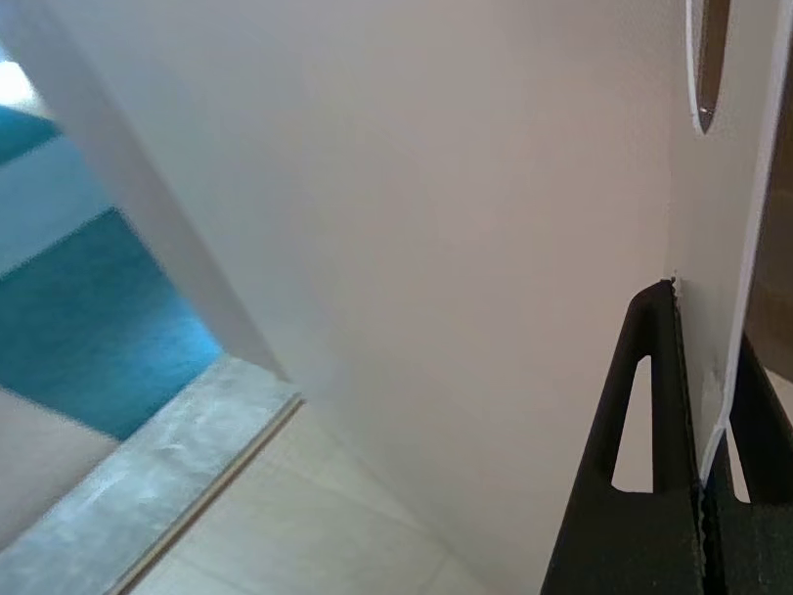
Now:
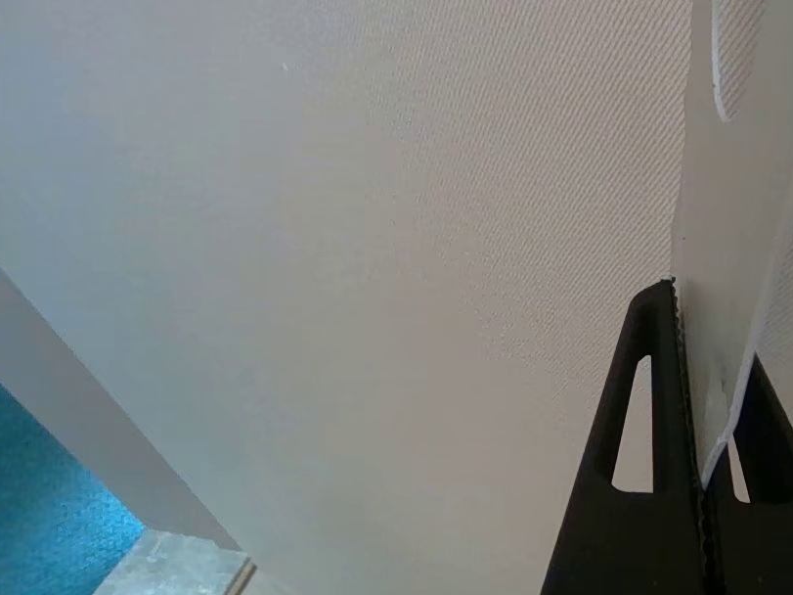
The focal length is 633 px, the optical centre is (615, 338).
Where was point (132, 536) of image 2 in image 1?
[212, 356]
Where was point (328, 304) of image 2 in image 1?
[312, 142]
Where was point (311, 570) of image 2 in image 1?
[335, 400]
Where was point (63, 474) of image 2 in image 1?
[166, 296]
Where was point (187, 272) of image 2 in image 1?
[225, 108]
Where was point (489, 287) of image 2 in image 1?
[400, 130]
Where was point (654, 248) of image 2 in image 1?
[482, 101]
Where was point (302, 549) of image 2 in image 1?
[327, 379]
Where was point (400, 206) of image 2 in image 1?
[340, 57]
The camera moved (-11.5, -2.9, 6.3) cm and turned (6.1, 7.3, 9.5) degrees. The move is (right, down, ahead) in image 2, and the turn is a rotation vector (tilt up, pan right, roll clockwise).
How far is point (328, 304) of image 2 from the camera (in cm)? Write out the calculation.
In image 1: (312, 142)
Lens distortion: small
Without the rotation = (312, 142) rotated by (-6.1, -7.3, -9.5) degrees = (190, 263)
Parallax in x = 190 − 328 = -138 px
Pixels from centre = 190 − 615 = -425 px
Depth = (focal length × move right − pixels from centre × move ahead) / parallax = (633 × (-11.5) − (-425) × 6.3) / (-138) = (-7279.5 − (-2677.5)) / (-138) = -4602 / (-138) = 33.3 cm
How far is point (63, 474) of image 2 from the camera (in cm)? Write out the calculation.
In image 1: (166, 296)
Lens distortion: small
Without the rotation = (166, 296) rotated by (-6.1, -7.3, -9.5) degrees = (34, 453)
Parallax in x = 34 − 63 = -29 px
Pixels from centre = 34 − 615 = -581 px
Depth = (focal length × move right − pixels from centre × move ahead) / parallax = (633 × (-11.5) − (-581) × 6.3) / (-29) = (-7279.5 − (-3660.3)) / (-29) = -3619.2 / (-29) = 124.8 cm
